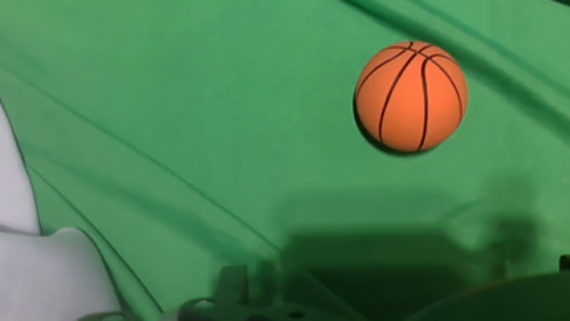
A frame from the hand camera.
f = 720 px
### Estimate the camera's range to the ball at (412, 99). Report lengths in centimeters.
Around 36.8 centimeters.

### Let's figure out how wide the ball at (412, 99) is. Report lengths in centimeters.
Around 5.9 centimeters.

